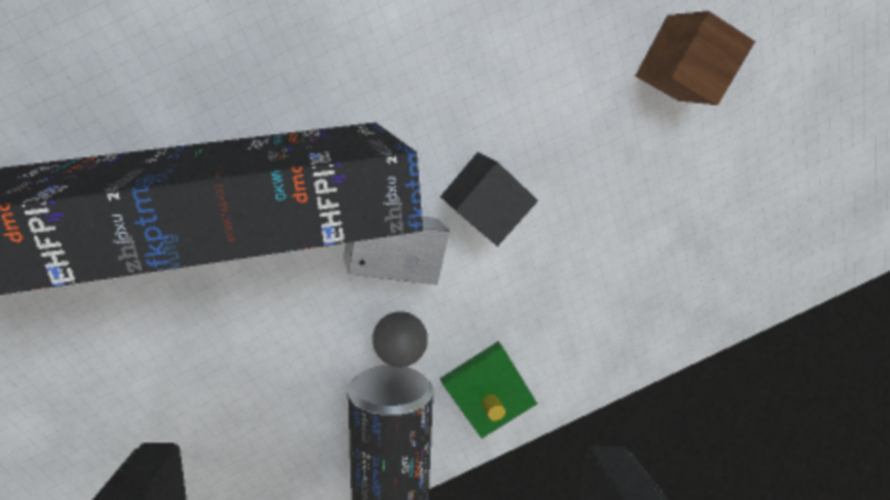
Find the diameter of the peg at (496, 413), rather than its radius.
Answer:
Roughly 1.5 centimetres
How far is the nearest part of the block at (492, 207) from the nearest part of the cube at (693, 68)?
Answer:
Roughly 11.3 centimetres
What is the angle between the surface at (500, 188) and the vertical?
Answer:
Roughly 90°
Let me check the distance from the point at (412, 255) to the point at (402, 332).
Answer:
Roughly 5.7 centimetres
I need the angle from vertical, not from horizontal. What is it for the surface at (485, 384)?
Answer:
Roughly 90°
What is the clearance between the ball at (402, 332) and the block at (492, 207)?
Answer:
Roughly 7.9 centimetres
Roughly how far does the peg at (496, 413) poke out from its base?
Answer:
Roughly 1.7 centimetres
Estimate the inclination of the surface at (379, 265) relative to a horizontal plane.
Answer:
Roughly 0°
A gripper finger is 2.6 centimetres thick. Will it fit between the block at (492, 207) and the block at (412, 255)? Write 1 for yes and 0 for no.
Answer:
0
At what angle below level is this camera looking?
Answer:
Roughly 66°
